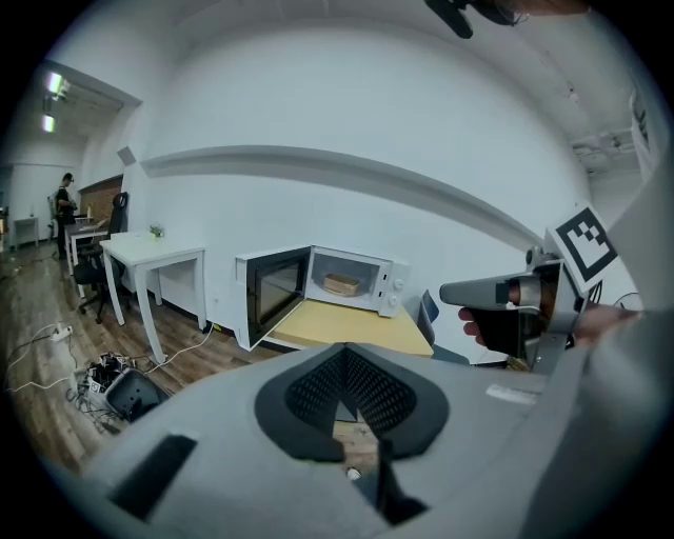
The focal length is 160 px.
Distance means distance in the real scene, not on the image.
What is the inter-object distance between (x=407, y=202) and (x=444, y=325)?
1001mm

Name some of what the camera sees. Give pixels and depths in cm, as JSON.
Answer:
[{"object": "container", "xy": [340, 282], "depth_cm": 73.0}]

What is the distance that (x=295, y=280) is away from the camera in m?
0.59

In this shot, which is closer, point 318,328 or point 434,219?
point 318,328

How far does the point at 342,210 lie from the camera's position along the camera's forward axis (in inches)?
37.81

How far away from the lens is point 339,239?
99.9 centimetres

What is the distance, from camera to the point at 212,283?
3.670ft

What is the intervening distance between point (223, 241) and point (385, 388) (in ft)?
4.39

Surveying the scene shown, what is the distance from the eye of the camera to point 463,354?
117.6 centimetres

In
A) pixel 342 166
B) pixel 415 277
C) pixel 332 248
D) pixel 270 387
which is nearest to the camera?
pixel 270 387

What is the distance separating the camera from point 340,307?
69.4 centimetres

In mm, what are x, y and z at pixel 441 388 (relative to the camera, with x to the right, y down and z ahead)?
(44, 52, 51)

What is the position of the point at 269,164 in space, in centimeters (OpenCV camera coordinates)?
(-47.1, -69.5, 90.8)

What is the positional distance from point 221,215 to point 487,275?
2108mm

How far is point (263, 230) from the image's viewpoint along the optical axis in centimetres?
100.3

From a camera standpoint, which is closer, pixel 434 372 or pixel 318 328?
pixel 434 372

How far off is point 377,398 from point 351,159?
3.306ft

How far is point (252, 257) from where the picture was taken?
316mm
